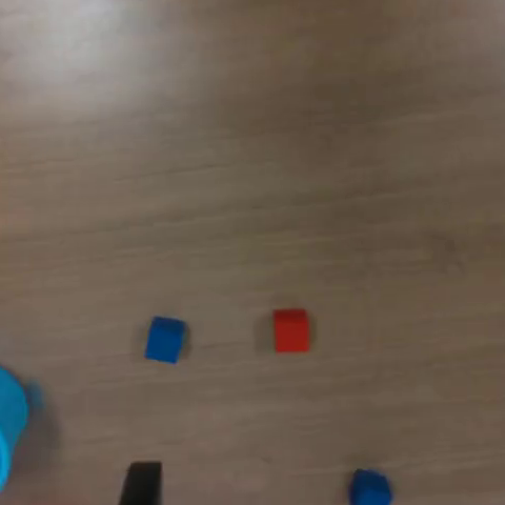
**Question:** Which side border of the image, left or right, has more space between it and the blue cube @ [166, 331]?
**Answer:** right

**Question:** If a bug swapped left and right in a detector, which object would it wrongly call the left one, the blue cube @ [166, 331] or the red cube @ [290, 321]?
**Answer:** the red cube

